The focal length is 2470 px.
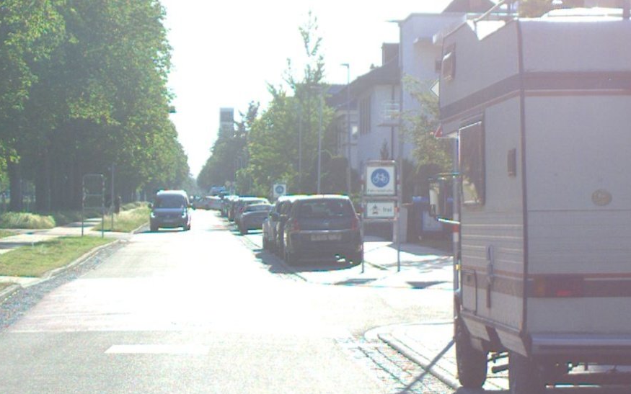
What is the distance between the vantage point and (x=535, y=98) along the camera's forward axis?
15464 millimetres

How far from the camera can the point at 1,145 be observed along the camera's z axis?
262 feet

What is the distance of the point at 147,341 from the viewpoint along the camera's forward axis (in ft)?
85.2

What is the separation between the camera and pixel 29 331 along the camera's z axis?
27.9 m

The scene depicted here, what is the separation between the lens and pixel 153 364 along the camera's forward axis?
73.4 feet

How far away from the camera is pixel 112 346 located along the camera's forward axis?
25.0 metres

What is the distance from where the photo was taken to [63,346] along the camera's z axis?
25014 millimetres
